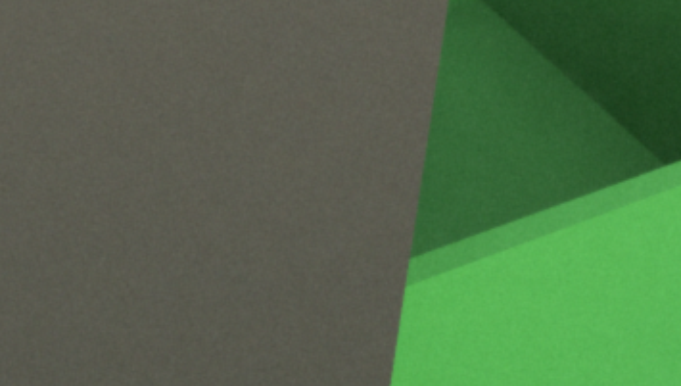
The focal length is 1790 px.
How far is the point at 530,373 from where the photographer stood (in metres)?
0.493

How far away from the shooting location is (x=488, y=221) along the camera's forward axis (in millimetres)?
614

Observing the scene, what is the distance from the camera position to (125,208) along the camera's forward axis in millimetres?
332

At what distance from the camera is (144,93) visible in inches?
12.47

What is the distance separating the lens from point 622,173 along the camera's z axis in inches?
25.20

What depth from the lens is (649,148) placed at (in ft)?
2.136

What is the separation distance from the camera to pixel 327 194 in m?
0.361

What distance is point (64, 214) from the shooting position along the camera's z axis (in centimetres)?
32.4

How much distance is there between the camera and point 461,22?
70.3 centimetres
